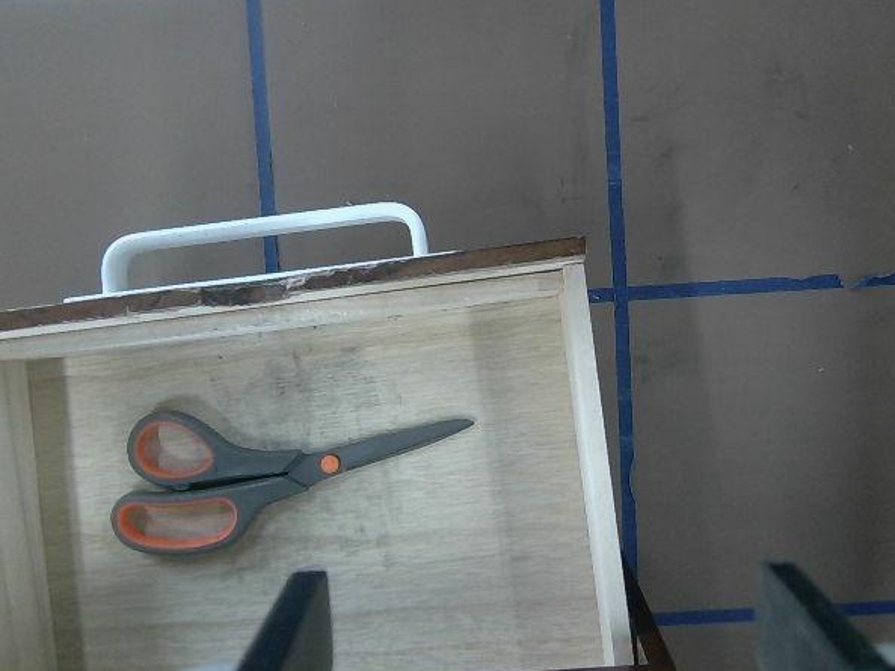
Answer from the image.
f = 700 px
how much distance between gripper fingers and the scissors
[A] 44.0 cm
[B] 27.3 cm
[B]
